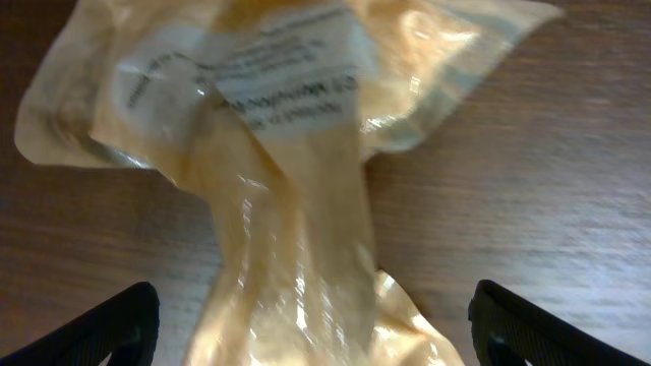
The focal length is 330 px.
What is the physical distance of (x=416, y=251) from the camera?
0.425ft

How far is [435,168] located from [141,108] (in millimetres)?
104

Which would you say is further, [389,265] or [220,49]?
[389,265]

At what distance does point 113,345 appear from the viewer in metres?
0.074

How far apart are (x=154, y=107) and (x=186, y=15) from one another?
3.2cm

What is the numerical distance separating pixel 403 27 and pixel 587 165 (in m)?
0.080

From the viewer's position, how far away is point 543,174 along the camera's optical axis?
116 millimetres

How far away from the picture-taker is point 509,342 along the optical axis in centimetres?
8.0

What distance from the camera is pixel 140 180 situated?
0.422 feet

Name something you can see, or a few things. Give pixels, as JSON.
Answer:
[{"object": "packet", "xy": [295, 153]}]

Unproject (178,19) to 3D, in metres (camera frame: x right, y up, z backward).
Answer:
(-0.047, 0.052, -0.104)

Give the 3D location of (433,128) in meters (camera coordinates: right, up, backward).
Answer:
(0.037, 0.019, -0.114)

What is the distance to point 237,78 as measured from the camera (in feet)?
0.334

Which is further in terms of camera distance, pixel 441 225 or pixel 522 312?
pixel 441 225

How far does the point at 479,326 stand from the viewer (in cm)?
9.4

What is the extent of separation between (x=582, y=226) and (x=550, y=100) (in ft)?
0.164

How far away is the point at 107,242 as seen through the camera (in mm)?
139
